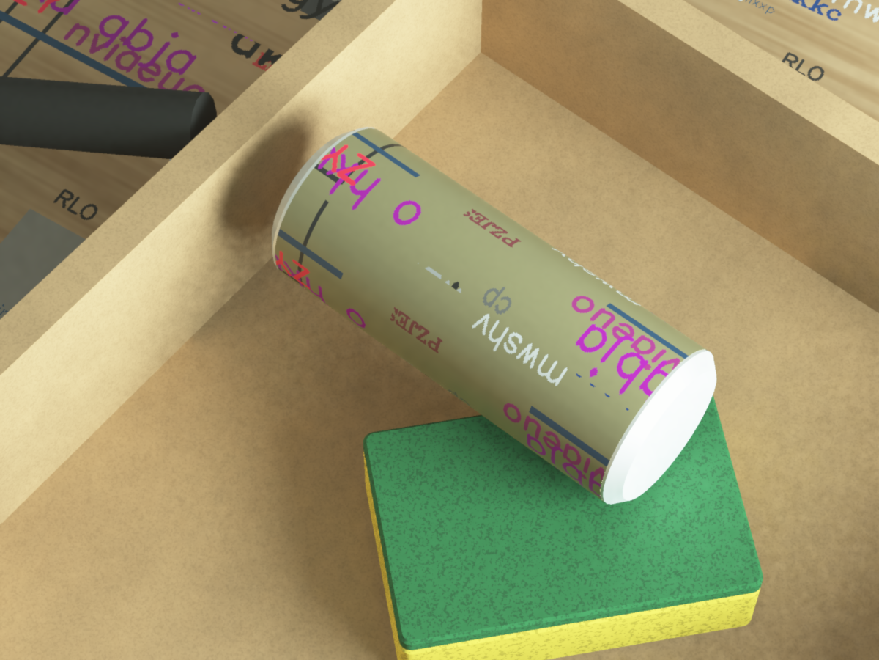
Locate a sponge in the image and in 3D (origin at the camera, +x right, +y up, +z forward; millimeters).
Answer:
(551, 546), at (33, -64, 675)

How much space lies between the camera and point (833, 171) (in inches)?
28.08

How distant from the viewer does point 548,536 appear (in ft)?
2.22

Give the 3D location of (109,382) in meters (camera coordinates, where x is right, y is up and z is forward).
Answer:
(-0.103, -0.016, 0.717)

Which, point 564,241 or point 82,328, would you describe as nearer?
point 82,328

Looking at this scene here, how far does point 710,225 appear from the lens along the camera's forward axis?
2.525 ft

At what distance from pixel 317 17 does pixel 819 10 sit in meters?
0.18

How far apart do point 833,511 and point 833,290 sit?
0.08 m

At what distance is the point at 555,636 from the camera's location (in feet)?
2.21

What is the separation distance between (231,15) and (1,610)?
0.24 m

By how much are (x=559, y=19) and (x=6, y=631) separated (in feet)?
0.87

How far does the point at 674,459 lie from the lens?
2.262 feet

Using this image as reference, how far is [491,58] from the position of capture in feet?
2.64

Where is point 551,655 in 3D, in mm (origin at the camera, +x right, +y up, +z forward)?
(34, -97, 687)

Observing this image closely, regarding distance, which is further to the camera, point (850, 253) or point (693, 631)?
point (850, 253)

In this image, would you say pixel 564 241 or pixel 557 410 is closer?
pixel 557 410

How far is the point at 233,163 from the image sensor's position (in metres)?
0.70

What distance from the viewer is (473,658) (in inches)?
26.65
